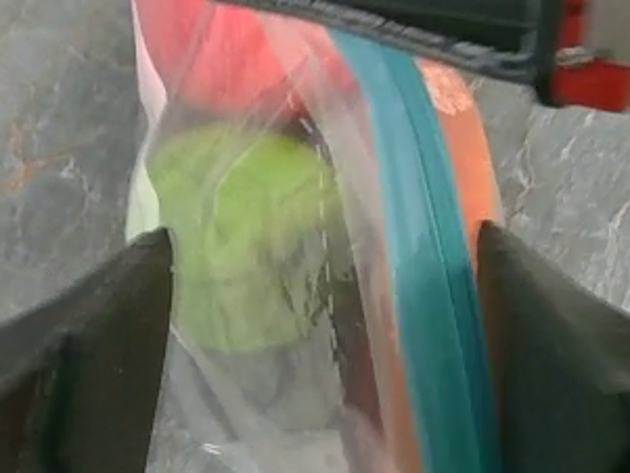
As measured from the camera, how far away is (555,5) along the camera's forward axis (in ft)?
0.27

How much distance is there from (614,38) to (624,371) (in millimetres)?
34

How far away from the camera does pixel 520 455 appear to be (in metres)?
0.11

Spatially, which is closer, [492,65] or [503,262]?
[492,65]

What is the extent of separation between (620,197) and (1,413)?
1.164 ft

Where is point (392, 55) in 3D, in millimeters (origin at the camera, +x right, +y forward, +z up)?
(13, 132, 30)

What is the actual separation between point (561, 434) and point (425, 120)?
0.189 feet

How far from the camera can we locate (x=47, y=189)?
0.37 meters

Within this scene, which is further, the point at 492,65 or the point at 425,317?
the point at 425,317

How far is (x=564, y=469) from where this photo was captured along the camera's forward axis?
0.304 ft

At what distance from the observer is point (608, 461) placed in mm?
78

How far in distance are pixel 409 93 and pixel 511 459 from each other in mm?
58

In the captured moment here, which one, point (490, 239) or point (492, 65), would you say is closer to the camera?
point (492, 65)

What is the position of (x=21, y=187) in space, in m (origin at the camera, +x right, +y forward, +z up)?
(-0.132, 0.373, 0.023)

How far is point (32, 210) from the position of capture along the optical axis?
0.37 meters

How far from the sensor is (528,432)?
0.11 meters

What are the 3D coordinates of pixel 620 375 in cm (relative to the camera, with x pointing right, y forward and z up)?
(3.1, 8.3, -1.4)

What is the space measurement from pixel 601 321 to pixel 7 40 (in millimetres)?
349

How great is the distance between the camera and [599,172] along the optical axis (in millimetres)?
386

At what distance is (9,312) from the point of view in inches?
14.37

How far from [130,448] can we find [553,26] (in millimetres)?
80
